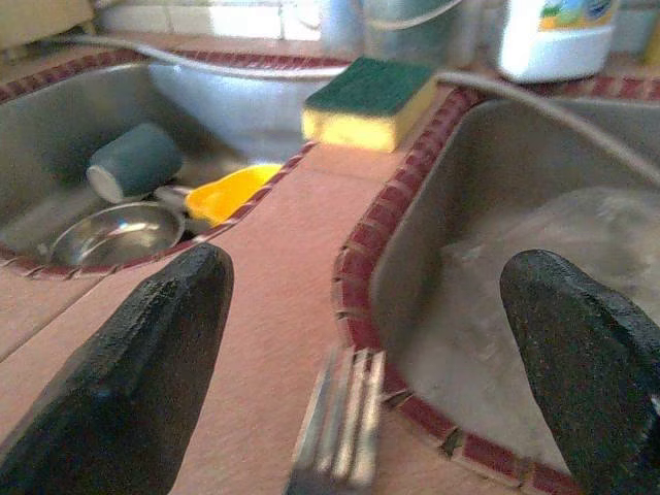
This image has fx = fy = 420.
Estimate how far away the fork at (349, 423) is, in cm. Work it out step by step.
Physical size ~ 2.3 cm
Opposite edges: (303, 419), (377, 426)
Size in pixels = sqrt((377 - 303)**2 + (426 - 419)**2) = 74 px
Distance = focal length * physical size / size in pixels = 420 * 2.3 / 74 = 13.1 cm
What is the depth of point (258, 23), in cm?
51.7
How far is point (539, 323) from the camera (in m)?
0.085
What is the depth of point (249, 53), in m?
0.481
